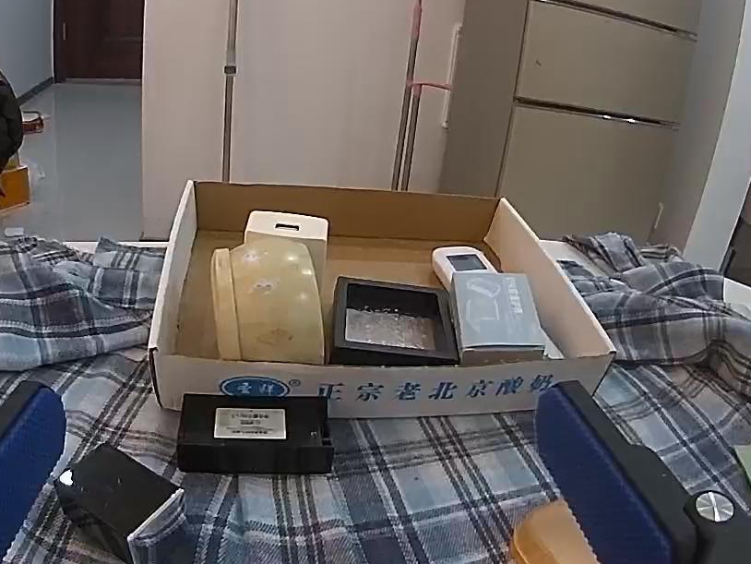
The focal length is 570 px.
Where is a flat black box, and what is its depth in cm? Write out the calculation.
Position in the image: (255, 433)
Endpoints: (179, 433), (331, 437)
Span in pixels = √((331 − 179)² + (437 − 433)²) = 152 px
Real span ≈ 6.5 cm
Depth = focal length × real span / span in pixels = 570 × 6.5 / 152 = 24.4 cm
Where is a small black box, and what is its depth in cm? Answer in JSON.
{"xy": [119, 507], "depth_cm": 17.4}
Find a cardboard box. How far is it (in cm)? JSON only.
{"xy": [377, 391], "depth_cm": 25.6}
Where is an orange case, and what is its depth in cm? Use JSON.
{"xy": [566, 562], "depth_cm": 17.1}
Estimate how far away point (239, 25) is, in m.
1.570
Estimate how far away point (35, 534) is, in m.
0.182
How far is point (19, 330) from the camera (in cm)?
28.0
